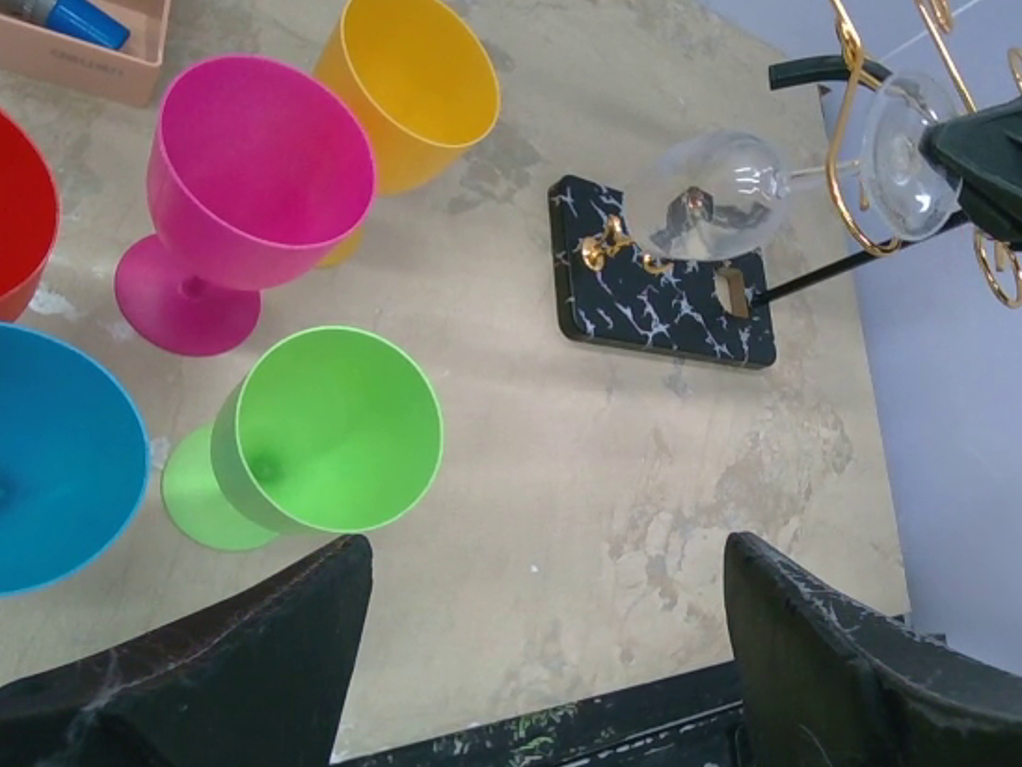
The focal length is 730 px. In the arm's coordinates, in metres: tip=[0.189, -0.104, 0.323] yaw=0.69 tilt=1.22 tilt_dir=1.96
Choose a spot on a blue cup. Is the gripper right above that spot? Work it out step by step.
Blue cup: pixel (66, 449)
Spot straight below the gripper: (201, 604)
Error right in the image ≈ -0.076 m
Error up in the image ≈ 0.052 m
Image right, in the arm's axes = (cos(yaw), sin(yaw)) = (cos(0.69), sin(0.69)) = (0.771, 0.637)
Image up, in the arm's axes = (-sin(yaw), cos(yaw)) = (-0.637, 0.771)
Move = error right × image right + error up × image up = -0.076 × (0.771, 0.637) + 0.052 × (-0.637, 0.771) = (-0.092, -0.008) m
Target = tip + move = (0.189, -0.104) + (-0.092, -0.008) = (0.097, -0.112) m
Distance to move = √((-0.092)² + (-0.008)²) = 0.092 m
Lined up (within 0.02 m)? 0.092 ≥ 0.02, so no
